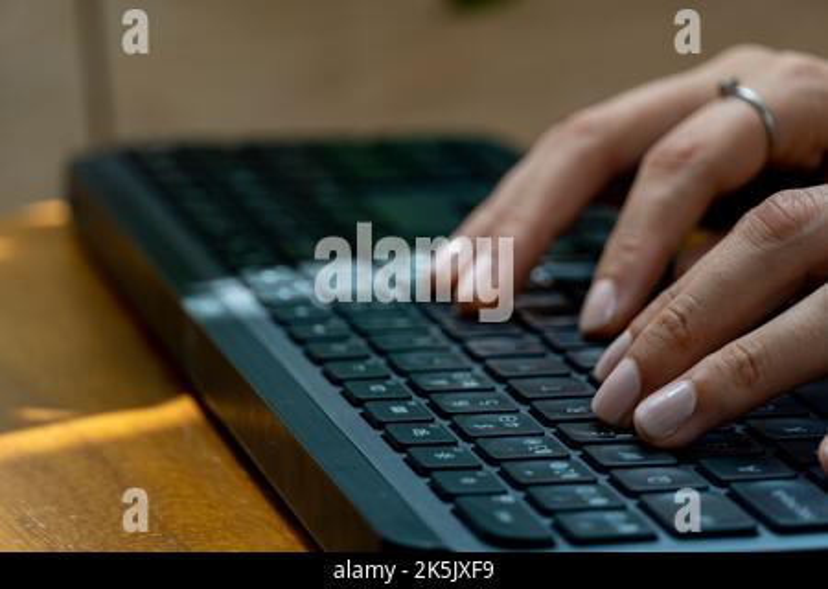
[request] Please, the length of the silver ring?
[reply] Around 0.020 m
[request] Okay, and how long is the keyboard key seen at (709, 516)?
[reply] Around 0.020 m
[request] Which of the two, the keyboard key seen at (709, 516) or the silver ring, is further from the camera?
[reply] The silver ring
